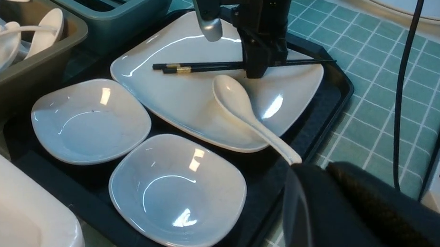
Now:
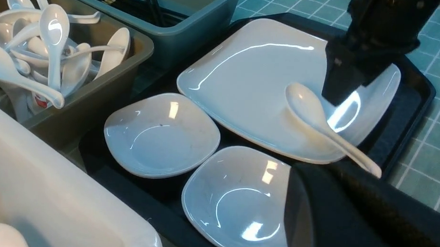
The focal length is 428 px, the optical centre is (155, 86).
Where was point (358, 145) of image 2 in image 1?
[281, 136]
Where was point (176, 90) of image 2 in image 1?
[109, 76]
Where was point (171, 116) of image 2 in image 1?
[103, 102]
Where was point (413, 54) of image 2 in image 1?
[336, 53]
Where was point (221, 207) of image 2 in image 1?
[148, 194]
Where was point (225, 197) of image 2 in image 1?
[153, 184]
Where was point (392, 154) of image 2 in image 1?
[312, 146]
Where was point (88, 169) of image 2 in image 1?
[12, 155]
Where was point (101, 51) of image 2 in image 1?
[32, 32]
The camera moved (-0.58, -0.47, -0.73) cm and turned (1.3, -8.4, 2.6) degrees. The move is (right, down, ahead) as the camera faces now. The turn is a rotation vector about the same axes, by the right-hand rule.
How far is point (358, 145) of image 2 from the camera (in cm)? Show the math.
In image 1: (281, 136)
Lens distortion: small
With the camera's turn undone = (281, 136) rotated by (-1.3, 8.4, -2.6) degrees = (356, 141)
Shift in y = 141 − 145 = -4 px, too small to triangulate
Depth ≈ 51.0 cm
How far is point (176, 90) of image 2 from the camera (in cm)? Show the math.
In image 1: (109, 76)
Lens distortion: small
With the camera's turn undone = (109, 76) rotated by (-1.3, 8.4, -2.6) degrees = (172, 86)
Shift in x = 172 − 176 = -4 px, too small to triangulate
Depth ≈ 59.3 cm
